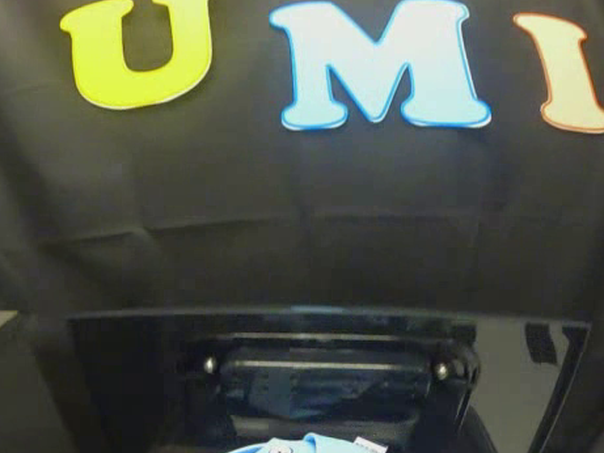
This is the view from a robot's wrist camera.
Q: Which of these two is further from the camera: point (x=526, y=182), point (x=372, y=389)?
A: point (x=526, y=182)
Q: Is point (x=533, y=363) more remote from the camera than point (x=148, y=227)? Return a boolean.
A: false
Q: Does point (x=134, y=373) appear closer to the camera than point (x=596, y=286) in this picture? Return a boolean.
A: true
Q: Find the distance between point (x=94, y=245) and the camera.
A: ~788 mm
